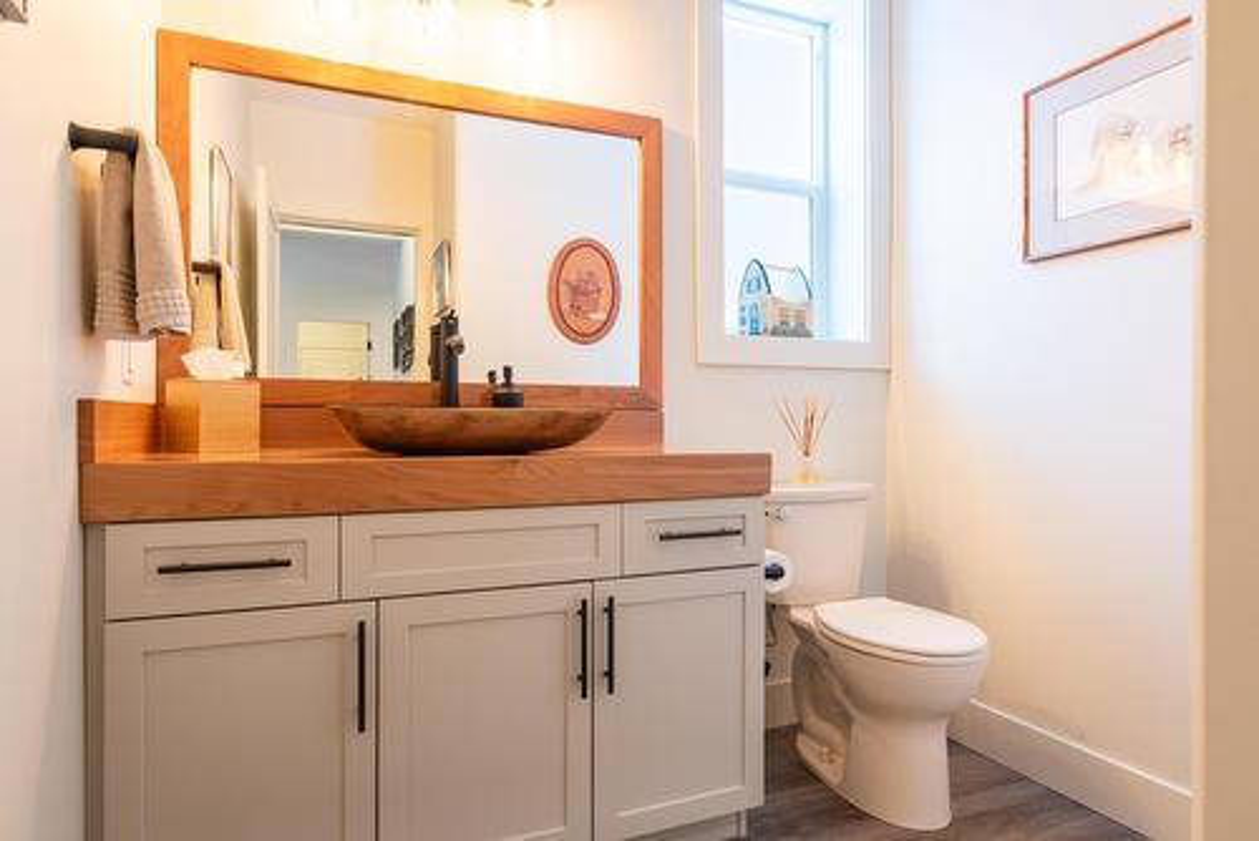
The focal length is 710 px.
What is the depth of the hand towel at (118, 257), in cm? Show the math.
Endpoints: (115, 153), (115, 339)
Real size ≈ 30.1 cm
Apparent size = 339 - 153 = 186 px
Depth = focal length × real size / apparent size = 710 × 30.1 / 186 = 114.9 cm
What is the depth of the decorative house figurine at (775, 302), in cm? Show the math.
Endpoints: (756, 258), (756, 336)
Real size ≈ 26.7 cm
Apparent size = 336 - 258 = 78 px
Depth = focal length × real size / apparent size = 710 × 26.7 / 78 = 243.0 cm
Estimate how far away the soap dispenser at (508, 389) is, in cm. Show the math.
Endpoints: (506, 364), (506, 408)
Real size ≈ 11.0 cm
Apparent size = 408 - 364 = 44 px
Depth = focal length × real size / apparent size = 710 × 11.0 / 44 = 177.5 cm
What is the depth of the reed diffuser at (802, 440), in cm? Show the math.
Endpoints: (804, 400), (814, 484)
Real size ≈ 27.9 cm
Apparent size = √((814 - 804)² + (484 - 400)²) = 85 px
Depth = focal length × real size / apparent size = 710 × 27.9 / 85 = 233.0 cm
